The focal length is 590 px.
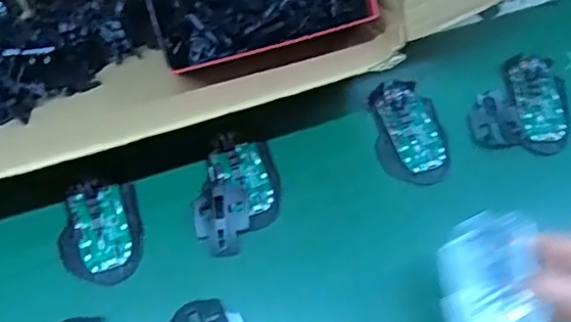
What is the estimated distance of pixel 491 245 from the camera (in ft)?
1.57

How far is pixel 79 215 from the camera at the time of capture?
1.848 feet

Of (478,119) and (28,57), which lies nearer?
(28,57)

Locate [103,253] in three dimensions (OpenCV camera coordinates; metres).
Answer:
(-0.168, 0.085, 0.550)

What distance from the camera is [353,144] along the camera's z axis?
616 mm

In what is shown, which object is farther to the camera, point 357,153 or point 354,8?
point 357,153

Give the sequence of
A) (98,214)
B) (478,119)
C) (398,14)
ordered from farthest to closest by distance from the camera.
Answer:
(478,119) → (98,214) → (398,14)

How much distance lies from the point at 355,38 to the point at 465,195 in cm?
19.0

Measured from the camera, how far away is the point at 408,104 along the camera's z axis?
623mm

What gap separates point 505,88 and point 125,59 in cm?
40.6

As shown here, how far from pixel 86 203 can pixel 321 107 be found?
0.829 feet

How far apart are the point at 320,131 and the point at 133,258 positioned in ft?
0.74

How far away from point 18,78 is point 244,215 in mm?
240

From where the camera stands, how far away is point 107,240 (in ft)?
1.82

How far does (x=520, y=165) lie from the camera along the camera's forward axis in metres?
0.60

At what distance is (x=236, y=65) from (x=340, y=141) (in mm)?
135

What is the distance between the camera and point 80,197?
57.0cm

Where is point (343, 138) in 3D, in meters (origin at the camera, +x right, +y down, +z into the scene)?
(0.061, -0.024, 0.618)

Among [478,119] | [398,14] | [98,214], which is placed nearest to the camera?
[398,14]

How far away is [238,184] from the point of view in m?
0.57

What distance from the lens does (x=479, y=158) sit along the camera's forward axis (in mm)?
599

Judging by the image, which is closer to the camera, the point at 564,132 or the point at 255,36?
the point at 255,36

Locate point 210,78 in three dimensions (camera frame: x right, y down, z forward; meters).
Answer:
(-0.072, -0.080, 0.573)
